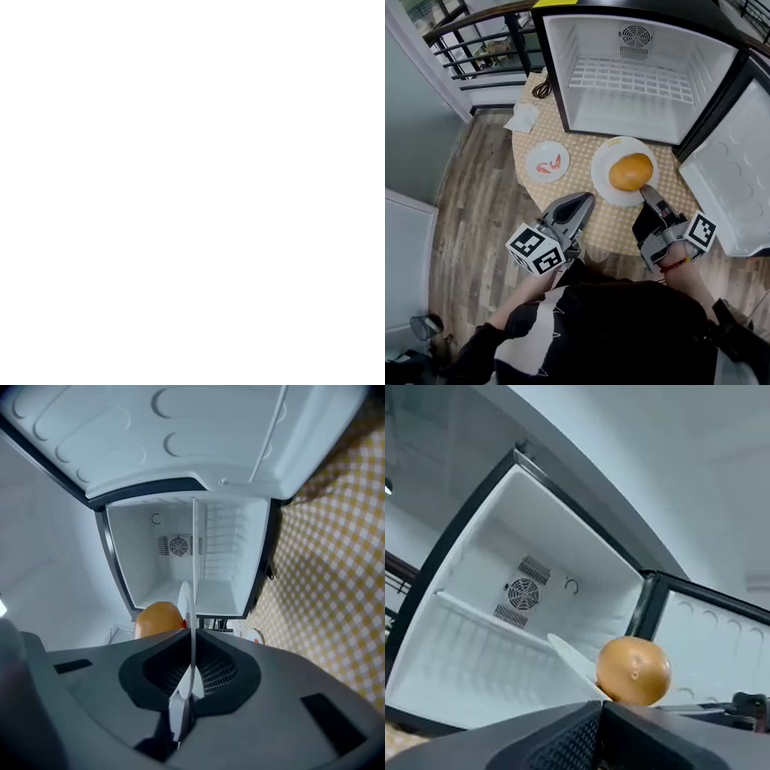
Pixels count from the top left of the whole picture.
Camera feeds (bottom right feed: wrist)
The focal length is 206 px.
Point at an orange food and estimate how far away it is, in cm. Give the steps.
Position in the image: (633, 669)
Endpoints: (596, 670), (670, 670)
Apparent span = 670 − 596 = 74 px
Physical span ≈ 7.8 cm
Depth = focal length × physical span ÷ apparent span = 206 × 7.8 ÷ 74 = 21.7 cm
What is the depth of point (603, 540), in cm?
42.9
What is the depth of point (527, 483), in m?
0.33
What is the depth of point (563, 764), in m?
0.07
